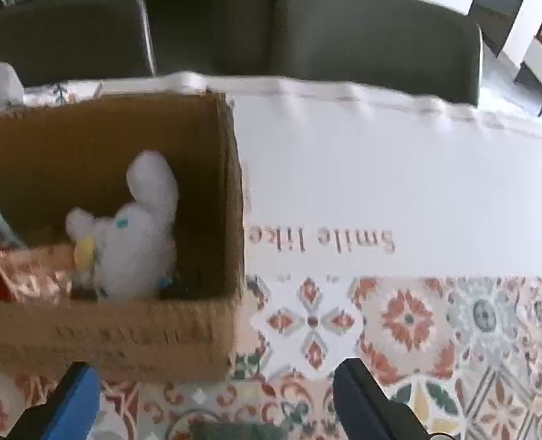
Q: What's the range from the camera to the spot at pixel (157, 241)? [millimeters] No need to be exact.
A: about 257 mm
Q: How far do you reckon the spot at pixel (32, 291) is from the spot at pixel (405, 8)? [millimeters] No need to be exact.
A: about 624 mm
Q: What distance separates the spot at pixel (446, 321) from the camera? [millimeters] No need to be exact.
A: about 336 mm
